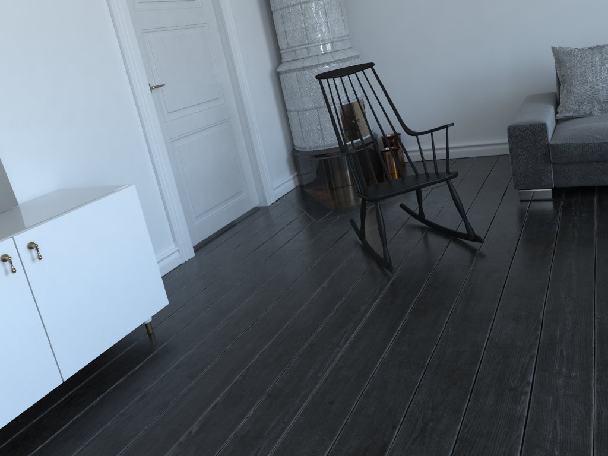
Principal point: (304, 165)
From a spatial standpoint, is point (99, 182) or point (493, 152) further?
point (493, 152)

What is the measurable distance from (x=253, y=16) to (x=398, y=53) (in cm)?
126

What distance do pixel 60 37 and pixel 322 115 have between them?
2080 mm

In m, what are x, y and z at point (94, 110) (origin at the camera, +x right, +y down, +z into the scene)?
(-1.16, -0.31, 2.91)

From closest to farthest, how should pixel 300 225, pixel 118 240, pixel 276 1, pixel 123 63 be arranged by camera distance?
1. pixel 118 240
2. pixel 123 63
3. pixel 300 225
4. pixel 276 1

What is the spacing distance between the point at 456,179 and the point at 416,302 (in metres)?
1.79

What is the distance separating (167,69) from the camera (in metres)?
3.49

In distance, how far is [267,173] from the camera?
4.27 m

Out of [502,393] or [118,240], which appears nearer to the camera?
[502,393]

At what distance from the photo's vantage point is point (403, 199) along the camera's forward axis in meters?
3.70

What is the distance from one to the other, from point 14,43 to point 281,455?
221cm

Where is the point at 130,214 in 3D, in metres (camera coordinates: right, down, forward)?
(-0.79, 0.22, 2.38)

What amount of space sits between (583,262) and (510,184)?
4.11 ft

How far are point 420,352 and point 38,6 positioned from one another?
2.44 m

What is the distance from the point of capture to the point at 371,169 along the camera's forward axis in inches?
121

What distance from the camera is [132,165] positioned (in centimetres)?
311

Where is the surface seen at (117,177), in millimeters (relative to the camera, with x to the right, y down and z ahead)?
(-1075, 70, 3010)

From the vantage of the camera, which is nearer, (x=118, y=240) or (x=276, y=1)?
(x=118, y=240)

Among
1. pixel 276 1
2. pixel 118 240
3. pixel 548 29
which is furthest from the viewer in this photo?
pixel 276 1

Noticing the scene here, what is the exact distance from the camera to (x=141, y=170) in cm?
317

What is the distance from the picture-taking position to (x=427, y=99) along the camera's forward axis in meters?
4.47

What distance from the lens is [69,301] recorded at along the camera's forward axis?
2081 millimetres

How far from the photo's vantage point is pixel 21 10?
2580 mm
